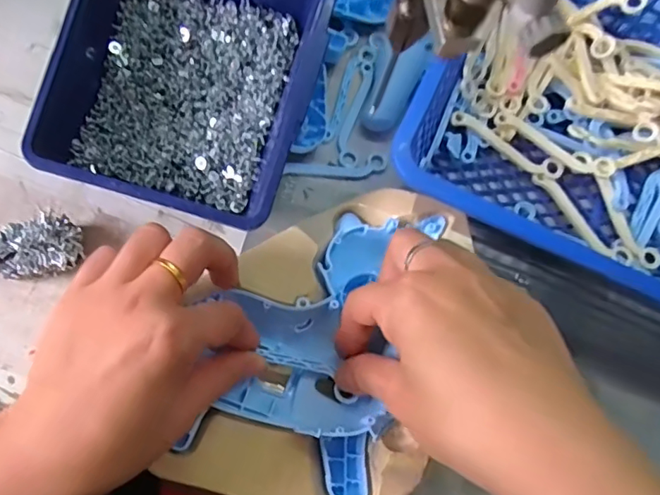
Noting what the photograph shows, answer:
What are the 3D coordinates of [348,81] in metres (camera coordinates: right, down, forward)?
(0.009, -0.115, 0.383)

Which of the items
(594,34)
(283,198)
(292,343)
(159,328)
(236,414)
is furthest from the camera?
(594,34)

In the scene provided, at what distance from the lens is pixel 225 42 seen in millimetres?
336

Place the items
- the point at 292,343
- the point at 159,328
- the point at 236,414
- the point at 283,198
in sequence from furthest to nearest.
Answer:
the point at 283,198, the point at 292,343, the point at 236,414, the point at 159,328

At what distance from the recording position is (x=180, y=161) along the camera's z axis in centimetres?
32.9

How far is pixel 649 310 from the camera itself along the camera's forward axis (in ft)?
1.23

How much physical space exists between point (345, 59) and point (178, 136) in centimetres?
13.5

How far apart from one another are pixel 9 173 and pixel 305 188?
0.640 feet

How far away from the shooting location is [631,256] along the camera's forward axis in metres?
0.38

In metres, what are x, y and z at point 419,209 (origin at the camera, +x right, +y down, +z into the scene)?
(0.047, -0.021, 0.317)

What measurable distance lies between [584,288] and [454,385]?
0.21 meters

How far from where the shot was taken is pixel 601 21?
409 millimetres

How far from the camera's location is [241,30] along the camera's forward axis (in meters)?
0.34

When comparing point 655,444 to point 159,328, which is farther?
point 655,444

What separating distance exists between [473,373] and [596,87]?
10.45 inches

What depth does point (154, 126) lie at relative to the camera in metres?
0.33

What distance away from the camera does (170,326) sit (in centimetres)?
21.0

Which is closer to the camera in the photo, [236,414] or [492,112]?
[236,414]

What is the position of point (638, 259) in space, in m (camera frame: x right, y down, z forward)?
(0.190, 0.009, 0.379)

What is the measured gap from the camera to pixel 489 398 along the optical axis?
19.9 centimetres

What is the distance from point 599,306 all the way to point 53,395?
0.33 m

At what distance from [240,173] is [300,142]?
0.04m

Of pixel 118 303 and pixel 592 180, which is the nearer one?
pixel 118 303
